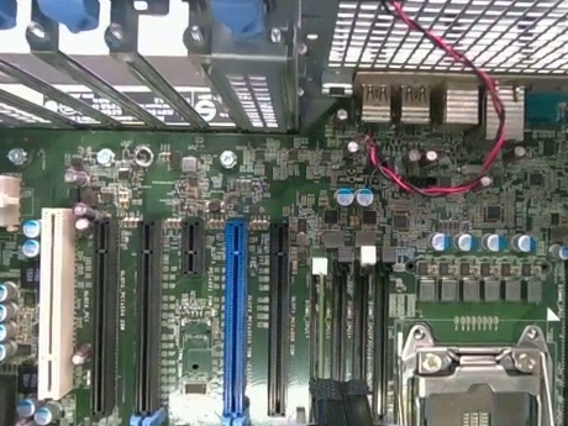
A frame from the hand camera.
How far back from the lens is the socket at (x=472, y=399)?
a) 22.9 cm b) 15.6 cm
a
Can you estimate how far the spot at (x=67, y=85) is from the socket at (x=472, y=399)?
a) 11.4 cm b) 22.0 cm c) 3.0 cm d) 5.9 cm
b
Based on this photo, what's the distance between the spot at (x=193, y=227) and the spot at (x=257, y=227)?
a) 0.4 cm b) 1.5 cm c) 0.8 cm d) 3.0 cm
d
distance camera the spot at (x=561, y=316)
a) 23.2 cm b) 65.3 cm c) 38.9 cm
a
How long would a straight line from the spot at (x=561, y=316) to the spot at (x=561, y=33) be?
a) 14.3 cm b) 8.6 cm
a
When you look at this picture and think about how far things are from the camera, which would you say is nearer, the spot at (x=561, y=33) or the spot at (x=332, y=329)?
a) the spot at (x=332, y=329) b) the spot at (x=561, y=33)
b
